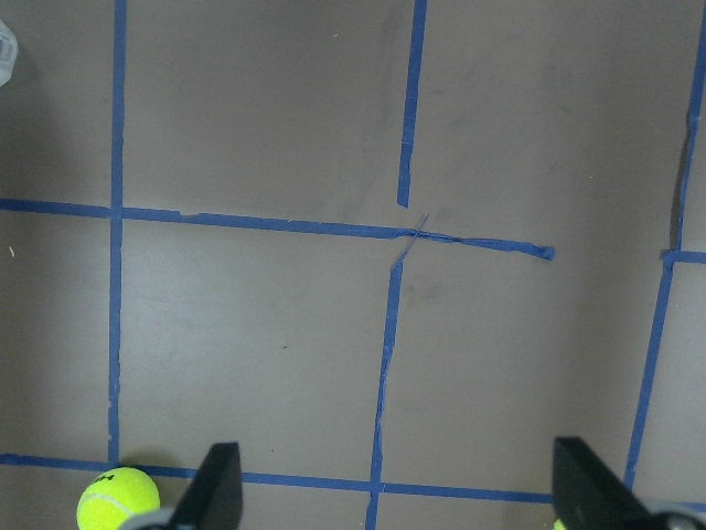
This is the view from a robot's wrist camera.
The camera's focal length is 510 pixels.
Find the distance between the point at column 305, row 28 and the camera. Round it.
The z-distance from the camera to the point at column 305, row 28 is 42 cm.

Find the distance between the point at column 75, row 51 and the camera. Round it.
The z-distance from the camera to the point at column 75, row 51 is 42 cm.

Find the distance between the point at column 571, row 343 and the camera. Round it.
The z-distance from the camera to the point at column 571, row 343 is 46 cm.

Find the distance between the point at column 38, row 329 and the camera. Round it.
The z-distance from the camera to the point at column 38, row 329 is 45 cm.

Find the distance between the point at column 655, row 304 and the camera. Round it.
The z-distance from the camera to the point at column 655, row 304 is 45 cm.

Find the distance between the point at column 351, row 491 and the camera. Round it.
The z-distance from the camera to the point at column 351, row 491 is 48 cm.

